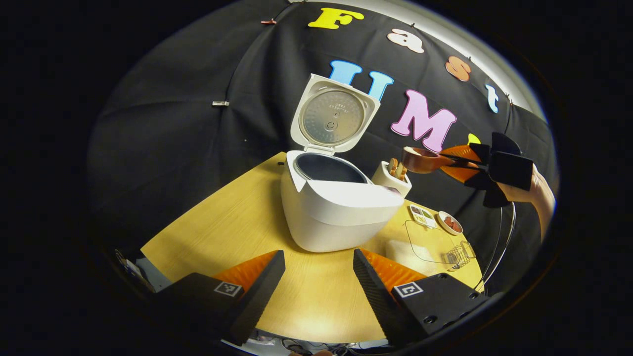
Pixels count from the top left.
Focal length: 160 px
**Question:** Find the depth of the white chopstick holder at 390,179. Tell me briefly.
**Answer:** Estimated at 50.4cm.

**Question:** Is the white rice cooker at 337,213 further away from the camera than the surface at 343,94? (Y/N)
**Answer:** N

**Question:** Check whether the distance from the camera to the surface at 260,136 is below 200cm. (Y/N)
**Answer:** Y

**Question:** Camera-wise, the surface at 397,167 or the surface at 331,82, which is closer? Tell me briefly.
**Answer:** The surface at 331,82, by the look of it.

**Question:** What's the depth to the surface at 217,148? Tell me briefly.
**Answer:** Roughly 77.3cm.

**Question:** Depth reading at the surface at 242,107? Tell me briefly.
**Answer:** I'd estimate 70.3cm.

